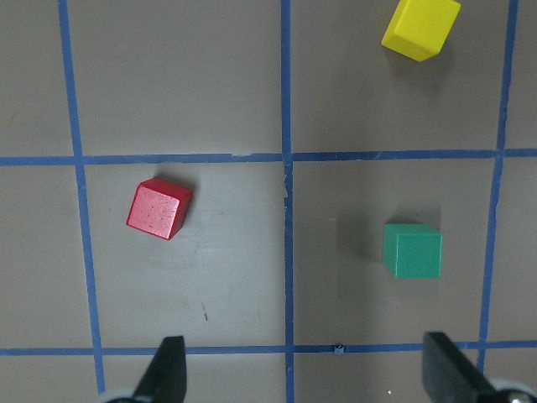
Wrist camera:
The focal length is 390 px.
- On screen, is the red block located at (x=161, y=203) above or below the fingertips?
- above
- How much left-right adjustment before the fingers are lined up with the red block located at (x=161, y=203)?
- 12.5 cm left
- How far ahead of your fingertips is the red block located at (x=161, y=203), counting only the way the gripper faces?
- 24.4 cm
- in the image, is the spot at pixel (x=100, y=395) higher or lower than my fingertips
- lower
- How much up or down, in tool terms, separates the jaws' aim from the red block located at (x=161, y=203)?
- 3.1 cm up
